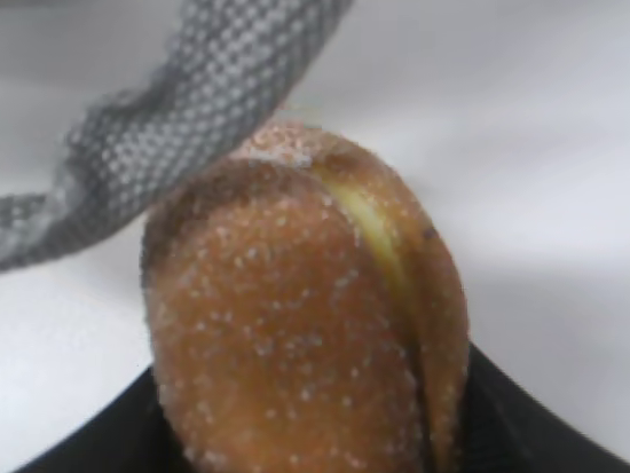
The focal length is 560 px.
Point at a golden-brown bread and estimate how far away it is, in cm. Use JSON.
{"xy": [307, 315], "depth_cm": 7.7}
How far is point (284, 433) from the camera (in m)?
0.075
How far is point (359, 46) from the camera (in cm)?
17.8
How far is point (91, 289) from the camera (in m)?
0.156
